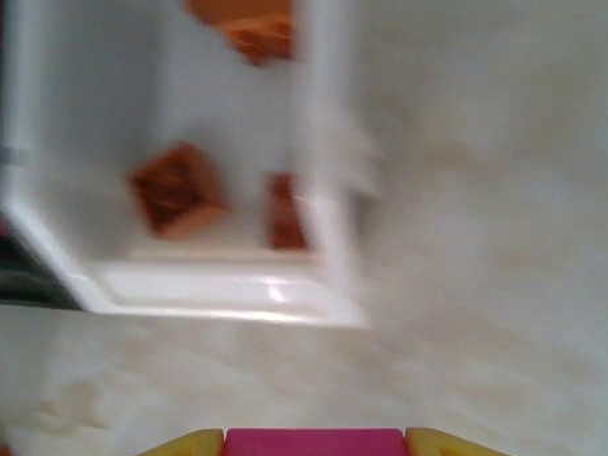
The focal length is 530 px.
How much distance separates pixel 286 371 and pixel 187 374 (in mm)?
49

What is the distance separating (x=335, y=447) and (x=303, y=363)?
0.151 meters

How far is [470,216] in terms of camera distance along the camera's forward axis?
0.689 ft

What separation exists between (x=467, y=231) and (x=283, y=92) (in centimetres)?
10.0

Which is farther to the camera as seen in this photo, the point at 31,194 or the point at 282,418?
the point at 282,418

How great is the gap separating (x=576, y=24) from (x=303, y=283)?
14.5 cm

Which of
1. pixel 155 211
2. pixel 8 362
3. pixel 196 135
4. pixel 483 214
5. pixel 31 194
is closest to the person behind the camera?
pixel 31 194

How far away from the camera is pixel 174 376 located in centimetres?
24.3

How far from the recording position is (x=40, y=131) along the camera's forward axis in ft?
0.611

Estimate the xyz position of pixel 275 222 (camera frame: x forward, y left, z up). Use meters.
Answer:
(0.210, 0.011, 0.002)

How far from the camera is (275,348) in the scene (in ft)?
0.751

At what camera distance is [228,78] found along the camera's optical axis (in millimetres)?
247

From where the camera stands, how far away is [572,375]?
19.2cm

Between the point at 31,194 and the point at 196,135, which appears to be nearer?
the point at 31,194

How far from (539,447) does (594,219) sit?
8.8cm

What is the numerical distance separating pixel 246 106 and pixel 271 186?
4.9cm

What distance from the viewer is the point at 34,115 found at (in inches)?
7.26

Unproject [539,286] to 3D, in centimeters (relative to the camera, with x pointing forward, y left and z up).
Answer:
(19.9, -8.9, -2.2)

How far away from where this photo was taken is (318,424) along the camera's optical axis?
219 mm

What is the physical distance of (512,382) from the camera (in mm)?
198

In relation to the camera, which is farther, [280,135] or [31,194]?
[280,135]

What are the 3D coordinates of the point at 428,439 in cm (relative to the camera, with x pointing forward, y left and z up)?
(8.1, -2.0, -3.3)

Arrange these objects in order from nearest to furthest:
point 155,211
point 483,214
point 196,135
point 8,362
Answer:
1. point 483,214
2. point 155,211
3. point 196,135
4. point 8,362
